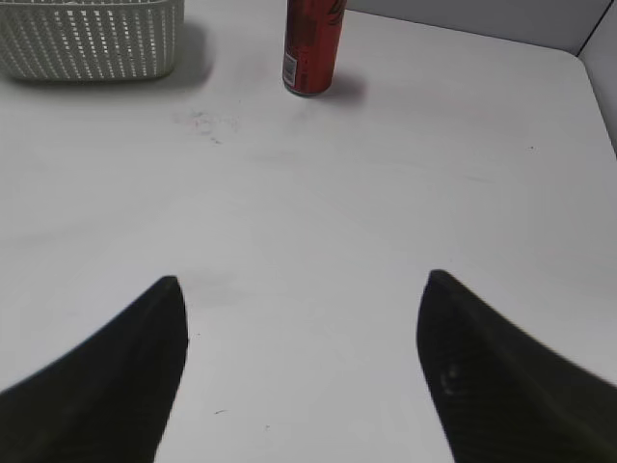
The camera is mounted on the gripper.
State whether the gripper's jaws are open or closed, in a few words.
Open, spread apart
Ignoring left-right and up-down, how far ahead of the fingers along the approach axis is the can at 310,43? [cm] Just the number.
38.3
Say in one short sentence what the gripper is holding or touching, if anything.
The gripper isn't holding or touching anything.
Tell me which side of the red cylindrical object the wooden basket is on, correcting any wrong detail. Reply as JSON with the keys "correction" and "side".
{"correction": "The basket is grey and perforated, and doesn't look wooden.", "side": "left"}
